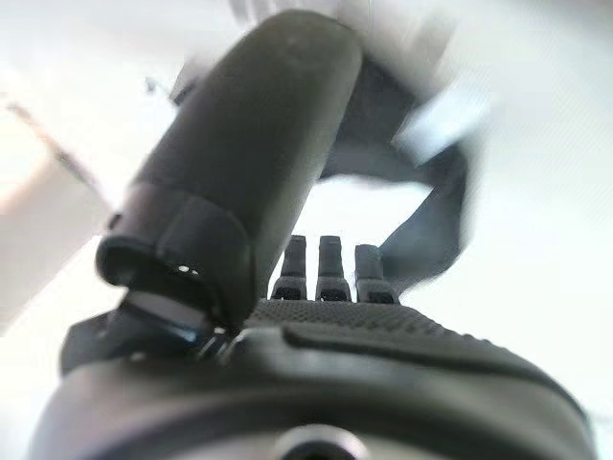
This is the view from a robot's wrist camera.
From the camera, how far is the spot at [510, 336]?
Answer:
18.8in
